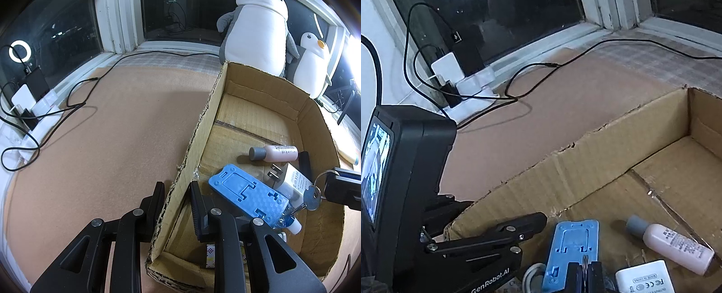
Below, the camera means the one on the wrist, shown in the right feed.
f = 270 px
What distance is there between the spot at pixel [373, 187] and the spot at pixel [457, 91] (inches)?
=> Approximately 13.8 in.
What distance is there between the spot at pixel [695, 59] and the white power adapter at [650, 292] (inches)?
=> Approximately 15.5 in.
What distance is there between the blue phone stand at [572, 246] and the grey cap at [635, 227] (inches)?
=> Approximately 2.0 in.
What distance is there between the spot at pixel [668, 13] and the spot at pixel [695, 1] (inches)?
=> Approximately 3.3 in.
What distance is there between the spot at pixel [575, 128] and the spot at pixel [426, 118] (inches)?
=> Approximately 9.3 in.
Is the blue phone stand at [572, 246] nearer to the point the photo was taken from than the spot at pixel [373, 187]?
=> nope
